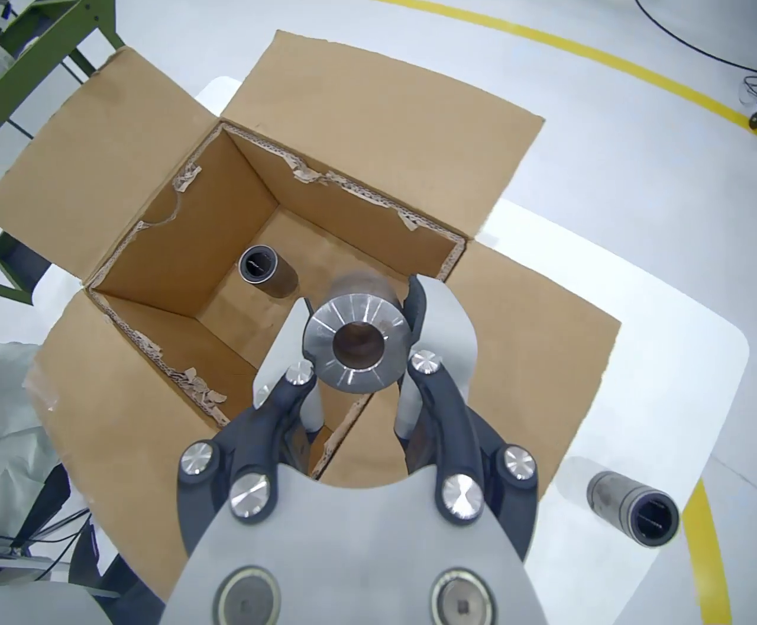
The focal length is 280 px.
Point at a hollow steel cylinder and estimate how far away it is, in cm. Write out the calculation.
Pixel: (353, 349)
Edges: (304, 354), (403, 317)
Size in the image = √((403 - 304)² + (354 - 317)²) = 106 px
Real size ≈ 3.6 cm
Depth = focal length · real size / size in the image = 280 · 3.6 / 106 = 9.5 cm
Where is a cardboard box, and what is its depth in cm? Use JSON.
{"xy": [366, 136], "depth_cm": 25.1}
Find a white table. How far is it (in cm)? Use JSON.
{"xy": [650, 354], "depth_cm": 31.3}
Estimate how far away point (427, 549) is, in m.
0.05
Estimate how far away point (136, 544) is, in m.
0.20
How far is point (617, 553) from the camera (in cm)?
26.4
